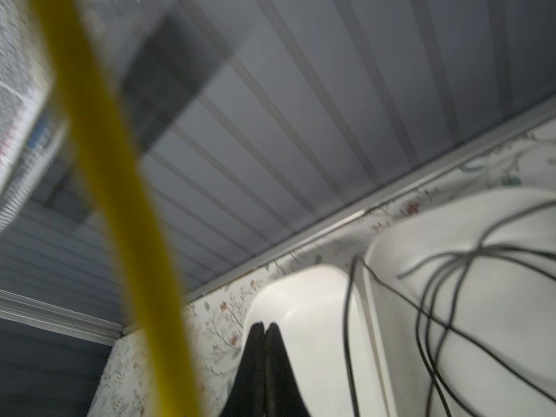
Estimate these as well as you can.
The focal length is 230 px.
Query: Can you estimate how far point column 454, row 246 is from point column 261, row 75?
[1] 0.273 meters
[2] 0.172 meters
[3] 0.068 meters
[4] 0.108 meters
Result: [1]
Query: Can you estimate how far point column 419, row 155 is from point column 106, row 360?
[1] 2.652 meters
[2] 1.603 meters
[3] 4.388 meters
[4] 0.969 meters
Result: [4]
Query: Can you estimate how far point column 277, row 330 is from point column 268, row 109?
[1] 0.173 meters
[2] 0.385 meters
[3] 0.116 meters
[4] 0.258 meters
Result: [4]
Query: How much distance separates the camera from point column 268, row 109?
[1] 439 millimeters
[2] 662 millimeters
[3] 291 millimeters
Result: [3]
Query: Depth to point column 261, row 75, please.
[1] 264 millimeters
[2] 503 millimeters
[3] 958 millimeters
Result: [1]
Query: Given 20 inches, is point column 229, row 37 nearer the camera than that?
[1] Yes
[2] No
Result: [1]
